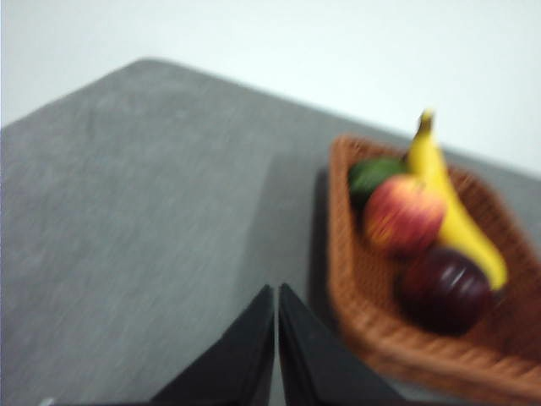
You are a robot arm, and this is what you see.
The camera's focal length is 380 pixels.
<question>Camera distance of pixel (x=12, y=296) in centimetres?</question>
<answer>Somewhere near 23.7 cm.</answer>
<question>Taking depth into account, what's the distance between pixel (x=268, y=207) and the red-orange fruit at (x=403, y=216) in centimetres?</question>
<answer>approx 13.6 cm</answer>
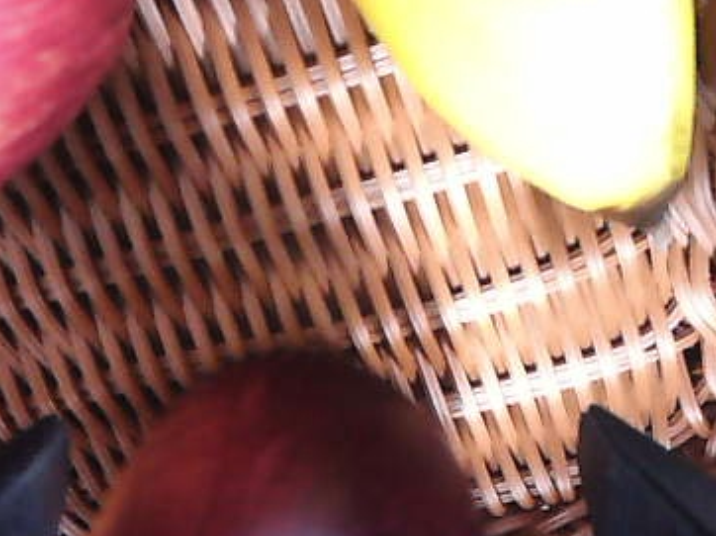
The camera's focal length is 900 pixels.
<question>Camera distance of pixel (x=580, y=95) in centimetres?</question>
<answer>Somewhere near 11.0 cm.</answer>
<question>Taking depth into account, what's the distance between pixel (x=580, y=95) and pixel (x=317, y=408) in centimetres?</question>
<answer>approx 6.5 cm</answer>
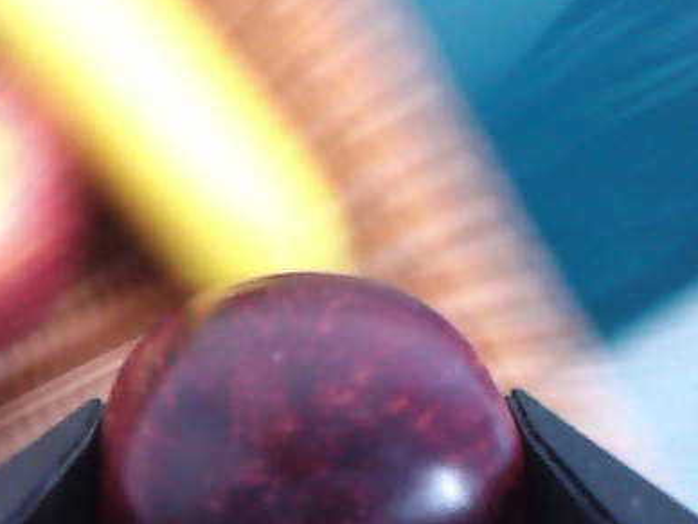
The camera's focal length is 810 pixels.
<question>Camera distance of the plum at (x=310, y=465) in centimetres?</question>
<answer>Somewhere near 10.1 cm.</answer>
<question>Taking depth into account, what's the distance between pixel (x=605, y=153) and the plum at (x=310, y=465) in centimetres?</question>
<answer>approx 21.4 cm</answer>
